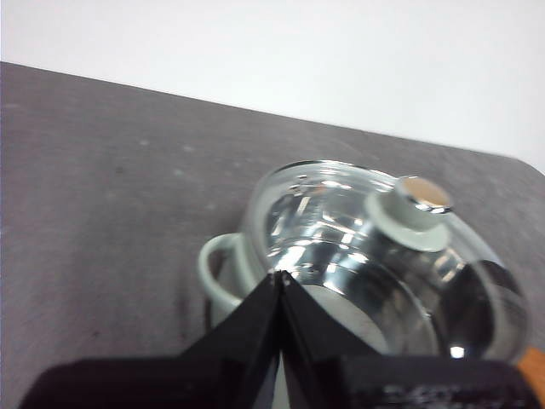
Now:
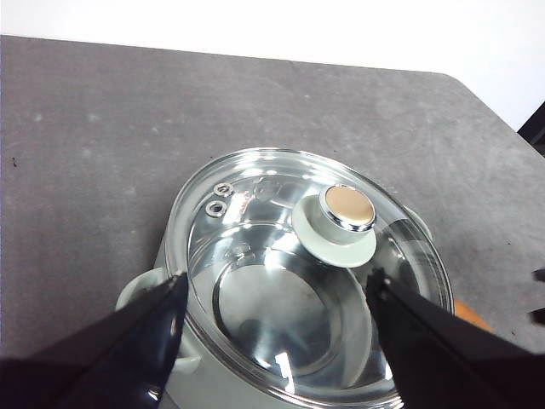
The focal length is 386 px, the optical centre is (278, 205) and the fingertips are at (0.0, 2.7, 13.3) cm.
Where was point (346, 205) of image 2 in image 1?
[424, 194]
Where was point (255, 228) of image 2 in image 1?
[323, 245]
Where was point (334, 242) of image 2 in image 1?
[410, 227]
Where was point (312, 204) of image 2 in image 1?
[389, 197]
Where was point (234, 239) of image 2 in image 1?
[305, 250]
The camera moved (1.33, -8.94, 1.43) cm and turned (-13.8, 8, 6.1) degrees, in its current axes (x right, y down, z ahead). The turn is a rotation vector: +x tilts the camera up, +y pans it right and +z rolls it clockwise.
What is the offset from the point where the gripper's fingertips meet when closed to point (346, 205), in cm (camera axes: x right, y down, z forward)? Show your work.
Same point in image 1: (424, 194)
Lens distortion: small
Corrected for the turn = (424, 194) rotated by (13.8, -8, -6.1) degrees = (363, 88)
Parallax in y = 88 − 205 = -117 px
Pixels from centre = 88 − 205 = -117 px
Depth = (focal length × move down − pixels from centre × move ahead) ÷ parallax = (386 × (-8.94) − (-117) × 1.43) ÷ (-117) = (-3450.84 − (-167.31)) ÷ (-117) = -3283.53 ÷ (-117) = 28.1 cm
Right of the camera = (x − centre x) × depth ÷ focal length = (346 − 278) × 28.1 ÷ 386 = 5.0 cm
Down from the camera = (y − centre y) × depth ÷ focal length = (205 − 205) × 28.1 ÷ 386 = 0.0 cm
From the fingertips = (right, down, depth) − fingertips = (5.0, 0.0, 28.1) − (0.0, 2.7, 13.3) = (5.0, -2.7, 14.8) cm
Between the fingers? no
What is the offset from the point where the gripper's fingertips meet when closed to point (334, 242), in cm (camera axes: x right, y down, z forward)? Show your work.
Same point in image 1: (410, 227)
Lens distortion: small
Corrected for the turn = (410, 227) rotated by (13.8, -8, -6.1) degrees = (351, 123)
Parallax in y = 123 − 242 = -119 px
Pixels from centre = 123 − 205 = -82 px
Depth = (focal length × move down − pixels from centre × move ahead) ÷ parallax = (386 × (-8.94) − (-82) × 1.43) ÷ (-119) = (-3450.84 − (-117.26)) ÷ (-119) = -3333.58 ÷ (-119) = 28.0 cm
Right of the camera = (x − centre x) × depth ÷ focal length = (334 − 278) × 28.0 ÷ 386 = 4.1 cm
Down from the camera = (y − centre y) × depth ÷ focal length = (242 − 205) × 28.0 ÷ 386 = 2.7 cm
From the fingertips = (right, down, depth) − fingertips = (4.1, 2.7, 28.0) − (0.0, 2.7, 13.3) = (4.1, 0.0, 14.7) cm
Between the fingers? no
